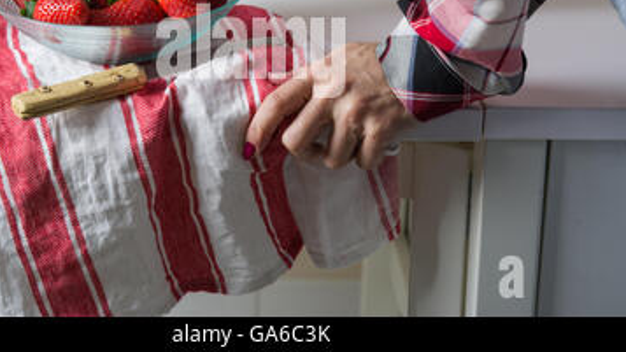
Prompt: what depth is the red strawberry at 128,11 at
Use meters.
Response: 1.295 m

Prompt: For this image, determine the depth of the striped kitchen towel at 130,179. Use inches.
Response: 49.5 in

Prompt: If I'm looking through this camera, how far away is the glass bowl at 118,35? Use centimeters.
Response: 128.6 cm

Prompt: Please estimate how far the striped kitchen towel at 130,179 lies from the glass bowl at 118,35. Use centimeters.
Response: 12.4 cm

